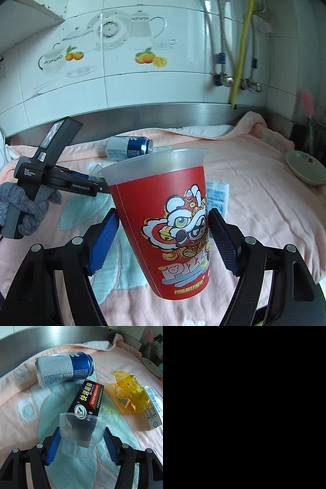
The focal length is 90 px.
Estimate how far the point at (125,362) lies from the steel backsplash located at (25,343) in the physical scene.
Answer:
38.4 centimeters
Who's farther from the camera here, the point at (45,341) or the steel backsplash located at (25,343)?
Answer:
The point at (45,341)
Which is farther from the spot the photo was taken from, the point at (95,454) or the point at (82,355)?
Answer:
The point at (82,355)
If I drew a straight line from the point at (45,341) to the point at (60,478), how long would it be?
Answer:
31.5 centimeters
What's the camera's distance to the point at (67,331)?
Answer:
20.4 centimeters
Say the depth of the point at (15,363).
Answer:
16.1 centimeters
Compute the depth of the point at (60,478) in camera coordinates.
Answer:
9.7 centimeters
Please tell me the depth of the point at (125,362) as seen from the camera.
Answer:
31.7 centimeters
